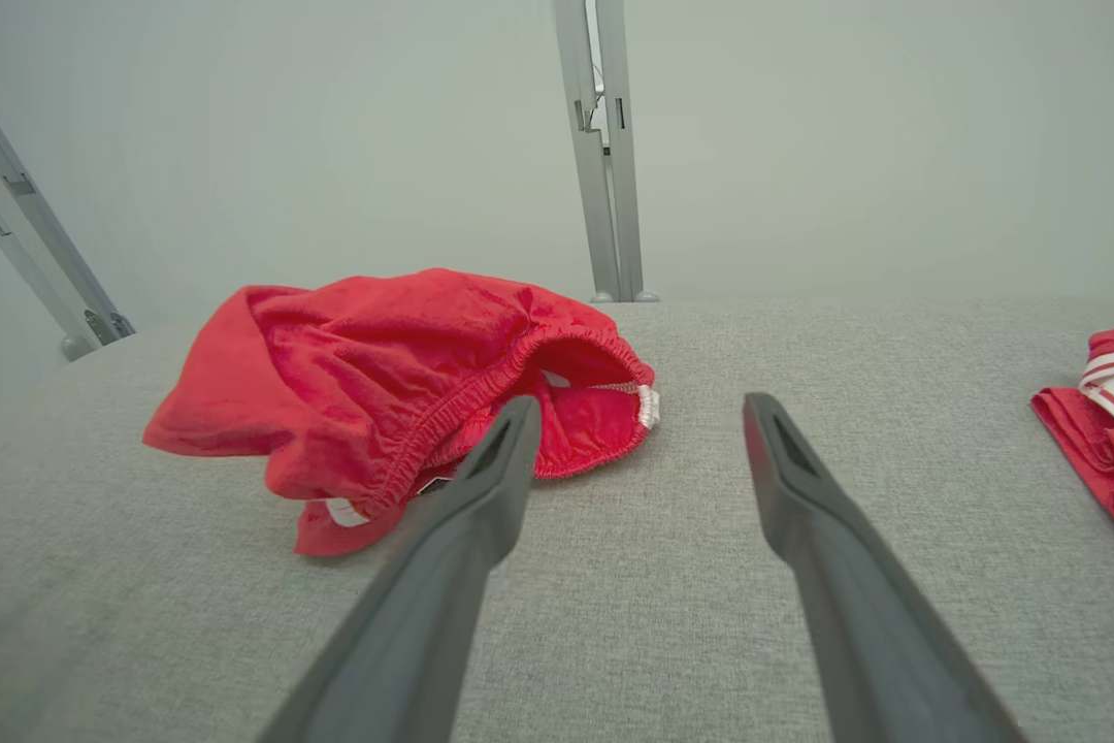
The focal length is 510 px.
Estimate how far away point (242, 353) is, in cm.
19.6
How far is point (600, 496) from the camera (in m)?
0.260
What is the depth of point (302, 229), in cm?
80.4
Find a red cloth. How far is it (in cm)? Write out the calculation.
Position in the image: (354, 378)
Endpoints: (144, 435), (652, 386)
Span in the image = √((652 - 144)² + (435 - 386)²) = 510 px
True span ≈ 21.9 cm
Depth = focal length × true span / span in the image = 510 × 21.9 / 510 = 21.9 cm
